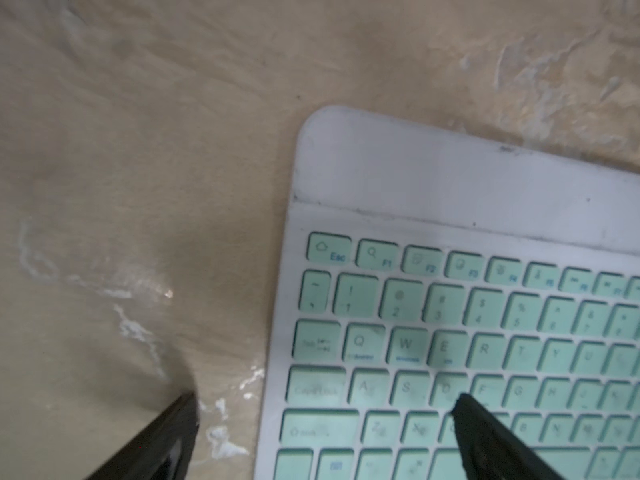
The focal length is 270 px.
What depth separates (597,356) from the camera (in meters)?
0.109

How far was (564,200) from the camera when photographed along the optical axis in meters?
0.090

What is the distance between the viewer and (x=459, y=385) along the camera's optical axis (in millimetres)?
105

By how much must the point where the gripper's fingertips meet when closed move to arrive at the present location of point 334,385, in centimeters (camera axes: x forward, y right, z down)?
(0.2, 0.1, 0.1)

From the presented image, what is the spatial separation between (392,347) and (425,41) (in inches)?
3.62

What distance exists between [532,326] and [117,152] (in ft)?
0.488

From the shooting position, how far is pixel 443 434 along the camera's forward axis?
111 millimetres

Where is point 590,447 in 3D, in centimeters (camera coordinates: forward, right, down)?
(12.3, 12.7, 9.1)

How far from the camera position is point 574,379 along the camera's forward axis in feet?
0.363

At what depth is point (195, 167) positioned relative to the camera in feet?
0.249

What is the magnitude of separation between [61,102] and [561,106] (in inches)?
5.66

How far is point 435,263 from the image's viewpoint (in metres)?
0.090

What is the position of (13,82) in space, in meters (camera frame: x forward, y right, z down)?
(0.067, -0.074, -0.036)

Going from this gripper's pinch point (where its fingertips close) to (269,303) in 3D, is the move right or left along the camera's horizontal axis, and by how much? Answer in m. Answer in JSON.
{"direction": "left", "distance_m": 0.020}

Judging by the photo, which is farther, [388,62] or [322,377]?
[322,377]

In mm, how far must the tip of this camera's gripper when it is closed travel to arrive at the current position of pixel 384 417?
28

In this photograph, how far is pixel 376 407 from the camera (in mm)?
103

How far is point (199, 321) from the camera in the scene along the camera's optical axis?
88 mm

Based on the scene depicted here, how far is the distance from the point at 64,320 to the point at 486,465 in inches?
5.19

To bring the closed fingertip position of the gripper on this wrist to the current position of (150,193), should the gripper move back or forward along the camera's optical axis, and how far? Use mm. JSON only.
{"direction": "back", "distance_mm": 20}

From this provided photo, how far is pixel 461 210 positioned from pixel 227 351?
0.294 feet

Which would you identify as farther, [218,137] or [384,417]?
[384,417]

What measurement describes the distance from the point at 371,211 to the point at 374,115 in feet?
0.088

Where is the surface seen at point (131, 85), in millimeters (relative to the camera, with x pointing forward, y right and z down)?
(69, -48, -37)
